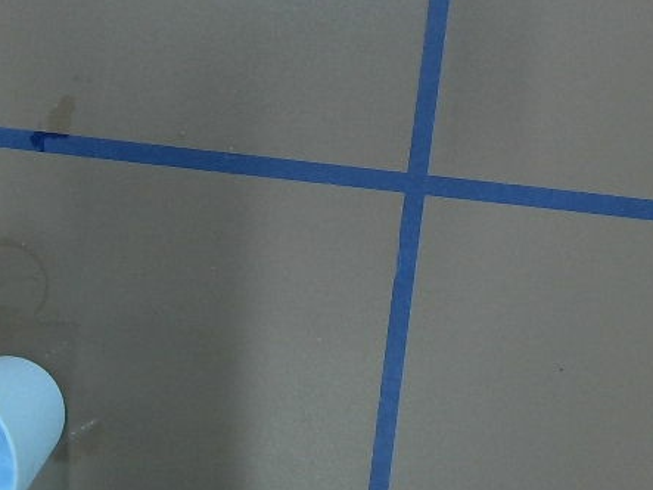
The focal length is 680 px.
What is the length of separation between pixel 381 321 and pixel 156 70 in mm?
167

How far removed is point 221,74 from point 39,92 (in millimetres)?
91

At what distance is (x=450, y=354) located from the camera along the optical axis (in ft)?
1.128

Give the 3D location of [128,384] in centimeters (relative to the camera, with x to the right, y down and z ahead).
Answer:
(-10.0, 7.1, 34.0)

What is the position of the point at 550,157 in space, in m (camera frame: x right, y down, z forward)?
(0.110, -0.043, 0.339)

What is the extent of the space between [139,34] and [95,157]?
2.52 inches

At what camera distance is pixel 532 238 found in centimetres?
34.2

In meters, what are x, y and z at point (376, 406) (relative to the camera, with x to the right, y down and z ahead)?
(0.025, 0.081, 0.344)

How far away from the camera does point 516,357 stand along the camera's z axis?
0.345 metres

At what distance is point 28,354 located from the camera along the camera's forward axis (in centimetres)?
33.8

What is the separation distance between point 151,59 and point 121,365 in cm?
15.3

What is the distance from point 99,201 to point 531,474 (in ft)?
0.842

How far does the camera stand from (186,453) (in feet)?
1.125

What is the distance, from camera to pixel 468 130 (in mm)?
337

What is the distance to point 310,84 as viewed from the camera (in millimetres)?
334

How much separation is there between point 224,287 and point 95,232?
70 millimetres

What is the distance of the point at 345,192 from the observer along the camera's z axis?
33.7cm

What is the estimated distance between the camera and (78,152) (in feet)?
1.089
